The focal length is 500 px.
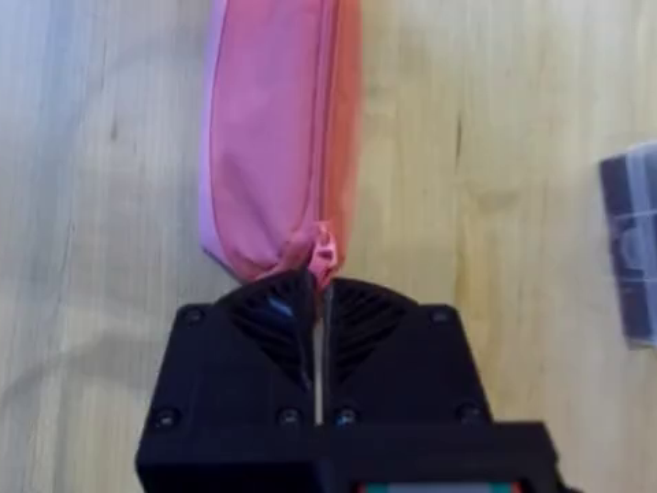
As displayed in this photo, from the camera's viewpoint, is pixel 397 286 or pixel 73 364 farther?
pixel 397 286

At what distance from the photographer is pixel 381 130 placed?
1.039ft

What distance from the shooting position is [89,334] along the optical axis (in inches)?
10.66

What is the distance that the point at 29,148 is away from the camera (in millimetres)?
267

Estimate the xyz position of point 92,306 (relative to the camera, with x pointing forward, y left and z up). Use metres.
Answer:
(0.272, 0.130, -0.033)

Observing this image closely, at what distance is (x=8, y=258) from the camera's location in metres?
0.263

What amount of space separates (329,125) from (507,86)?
0.179 meters

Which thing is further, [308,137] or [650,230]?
[650,230]

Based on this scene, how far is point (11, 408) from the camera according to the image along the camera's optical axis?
260 millimetres

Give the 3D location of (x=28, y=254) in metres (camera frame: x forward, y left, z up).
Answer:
(0.265, 0.162, -0.004)

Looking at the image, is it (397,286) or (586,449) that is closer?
(397,286)

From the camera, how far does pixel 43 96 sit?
270 mm

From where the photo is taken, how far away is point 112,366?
273mm

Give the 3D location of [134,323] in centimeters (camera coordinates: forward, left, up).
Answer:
(27.7, 10.8, -4.3)

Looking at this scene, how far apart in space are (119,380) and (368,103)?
22.0 centimetres

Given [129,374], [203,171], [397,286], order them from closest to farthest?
[203,171] → [129,374] → [397,286]

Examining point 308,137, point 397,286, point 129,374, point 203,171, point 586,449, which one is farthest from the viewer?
point 586,449

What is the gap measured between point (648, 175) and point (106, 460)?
365 mm

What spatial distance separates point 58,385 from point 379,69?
0.264 m

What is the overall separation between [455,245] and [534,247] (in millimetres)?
58

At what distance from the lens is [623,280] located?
0.344 metres

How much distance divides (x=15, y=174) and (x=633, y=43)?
417mm

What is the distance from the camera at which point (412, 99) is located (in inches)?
12.71
